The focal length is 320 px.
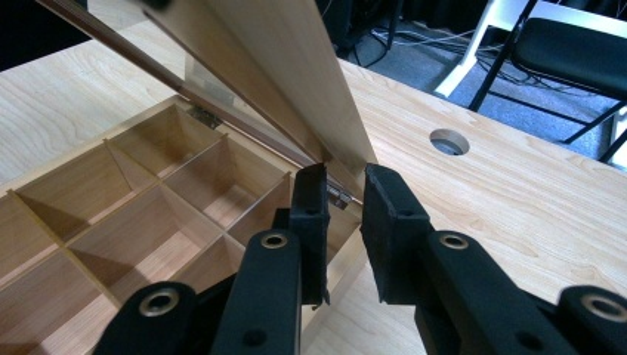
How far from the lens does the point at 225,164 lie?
0.294 m

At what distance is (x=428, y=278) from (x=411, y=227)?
12 mm

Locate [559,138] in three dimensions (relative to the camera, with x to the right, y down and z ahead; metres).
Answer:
(1.066, -0.168, 1.378)

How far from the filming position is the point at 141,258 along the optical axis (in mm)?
264

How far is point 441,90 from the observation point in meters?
1.522

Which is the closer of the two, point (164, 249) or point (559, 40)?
point (164, 249)

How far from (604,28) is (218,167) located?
161.2cm

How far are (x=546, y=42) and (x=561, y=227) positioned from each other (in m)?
0.956

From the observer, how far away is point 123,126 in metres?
0.274

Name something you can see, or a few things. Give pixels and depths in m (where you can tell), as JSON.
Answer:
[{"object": "box", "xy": [111, 194], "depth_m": 0.291}, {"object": "lid", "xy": [287, 67]}]

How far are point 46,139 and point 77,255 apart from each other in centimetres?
22.8

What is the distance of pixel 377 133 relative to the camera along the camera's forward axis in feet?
1.327

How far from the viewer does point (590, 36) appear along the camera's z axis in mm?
1046

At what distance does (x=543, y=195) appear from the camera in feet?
1.160

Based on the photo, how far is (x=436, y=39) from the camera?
6.274 feet

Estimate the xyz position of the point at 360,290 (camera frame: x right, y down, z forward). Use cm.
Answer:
(3.9, 9.5, 26.9)

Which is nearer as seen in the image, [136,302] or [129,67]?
[136,302]

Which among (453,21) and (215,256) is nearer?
(215,256)
